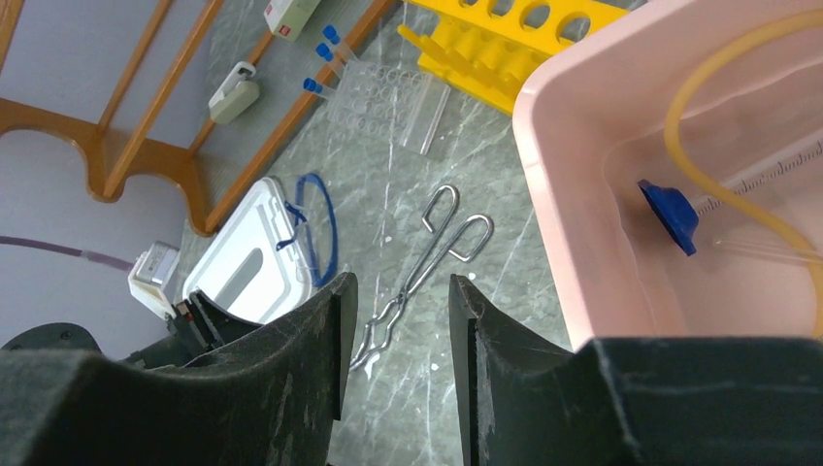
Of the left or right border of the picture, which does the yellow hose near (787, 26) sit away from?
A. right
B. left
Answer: B
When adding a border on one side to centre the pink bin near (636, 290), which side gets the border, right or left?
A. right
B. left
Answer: A
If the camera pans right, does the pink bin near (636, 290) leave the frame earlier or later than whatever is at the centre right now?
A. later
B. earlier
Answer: A
